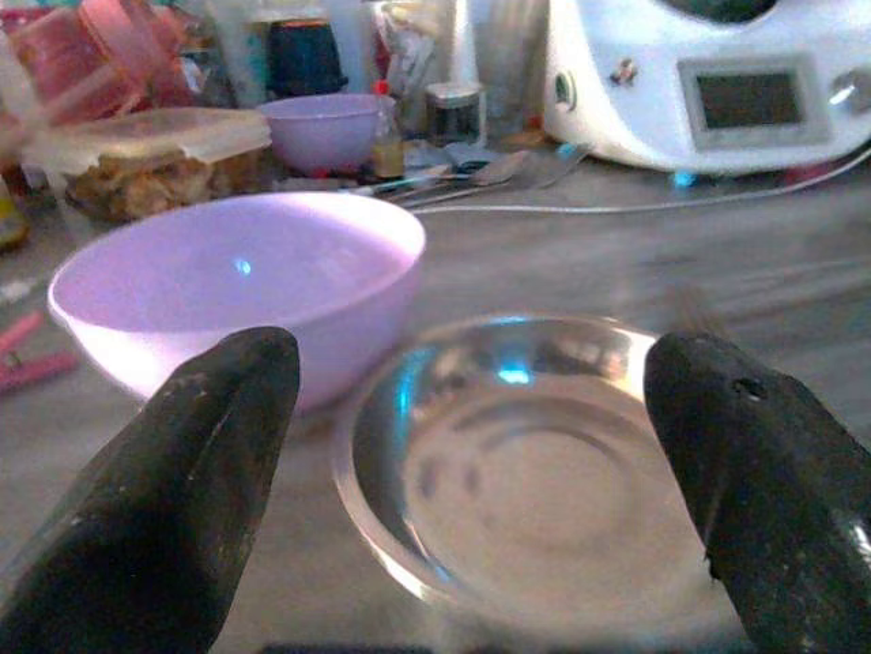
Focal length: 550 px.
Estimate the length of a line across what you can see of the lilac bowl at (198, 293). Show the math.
Actual size ≈ 12.4 cm
Endpoints: (49, 284), (407, 306)
Size in the image = √((407 - 49)² + (306 - 284)²) = 359 px
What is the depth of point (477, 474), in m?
0.18
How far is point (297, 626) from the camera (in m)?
0.14
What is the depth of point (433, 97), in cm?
56.2
